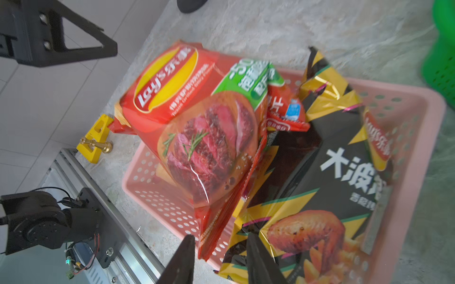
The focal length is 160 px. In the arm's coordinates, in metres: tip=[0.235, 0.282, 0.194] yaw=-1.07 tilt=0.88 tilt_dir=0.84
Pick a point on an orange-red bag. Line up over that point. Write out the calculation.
Orange-red bag: at (196, 128)
Going straight down, the gripper lands at: (246, 230)
Gap right in the picture ≈ -0.017 m
Gap up in the picture ≈ 0.069 m
Picture right, in the arm's axes = (cos(yaw), sin(yaw)) = (cos(-1.07), sin(-1.07)) = (0.480, -0.877)
Picture up, in the arm's axes = (-sin(yaw), cos(yaw)) = (0.877, 0.480)
Move = gap right * picture right + gap up * picture up = -0.017 * (0.480, -0.877) + 0.069 * (0.877, 0.480) = (0.052, 0.048) m
Goal = tip + move = (0.235, 0.282) + (0.052, 0.048) = (0.287, 0.330) m
Distance to move = sqrt(0.052^2 + 0.048^2) = 0.071 m
Already lined up (within 0.02 m)? 0.071 >= 0.02, so no
